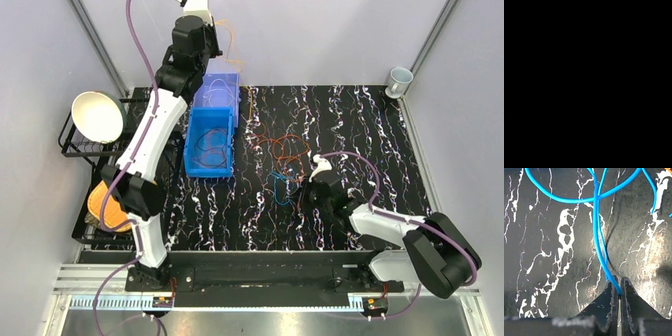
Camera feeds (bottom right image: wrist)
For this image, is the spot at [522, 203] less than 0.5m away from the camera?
yes
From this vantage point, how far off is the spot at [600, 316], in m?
0.082m
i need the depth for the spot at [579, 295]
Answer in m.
0.225m
